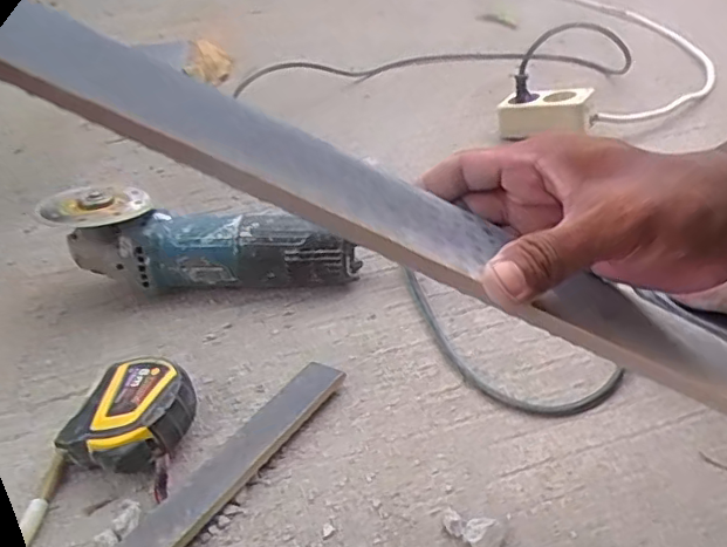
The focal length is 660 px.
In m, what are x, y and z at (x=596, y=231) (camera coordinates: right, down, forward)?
(0.088, -0.016, 0.250)

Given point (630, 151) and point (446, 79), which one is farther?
point (446, 79)

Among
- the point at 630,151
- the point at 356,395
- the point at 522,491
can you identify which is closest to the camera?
the point at 630,151

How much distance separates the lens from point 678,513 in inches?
15.30

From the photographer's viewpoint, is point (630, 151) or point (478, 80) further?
point (478, 80)

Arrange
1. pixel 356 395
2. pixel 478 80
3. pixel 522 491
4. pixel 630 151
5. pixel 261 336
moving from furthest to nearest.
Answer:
1. pixel 478 80
2. pixel 261 336
3. pixel 356 395
4. pixel 522 491
5. pixel 630 151

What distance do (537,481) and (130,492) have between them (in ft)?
0.85

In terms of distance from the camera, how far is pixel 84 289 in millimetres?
570

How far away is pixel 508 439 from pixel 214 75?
0.81 metres

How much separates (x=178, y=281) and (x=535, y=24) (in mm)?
814

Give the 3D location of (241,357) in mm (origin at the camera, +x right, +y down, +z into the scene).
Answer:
(-95, 66, 517)

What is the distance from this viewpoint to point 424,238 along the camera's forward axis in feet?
0.86

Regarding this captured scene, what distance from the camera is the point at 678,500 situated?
39.5 cm

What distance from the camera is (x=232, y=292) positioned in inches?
22.19

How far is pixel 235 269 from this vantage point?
0.56 m

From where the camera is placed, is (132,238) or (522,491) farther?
(132,238)

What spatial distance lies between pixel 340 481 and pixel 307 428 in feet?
0.16

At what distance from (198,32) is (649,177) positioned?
1210 mm

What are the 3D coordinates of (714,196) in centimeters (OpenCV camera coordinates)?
(13.8, -3.0, 25.9)

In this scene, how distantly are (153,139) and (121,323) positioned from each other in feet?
1.16

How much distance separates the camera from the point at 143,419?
41.6cm

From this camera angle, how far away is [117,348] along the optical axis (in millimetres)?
539

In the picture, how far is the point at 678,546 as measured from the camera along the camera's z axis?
373 millimetres
